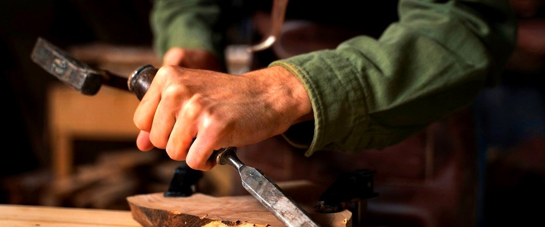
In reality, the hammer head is 2.7cm wide.
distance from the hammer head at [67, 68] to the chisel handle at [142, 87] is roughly 11.4cm
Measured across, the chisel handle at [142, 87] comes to 3.2cm.
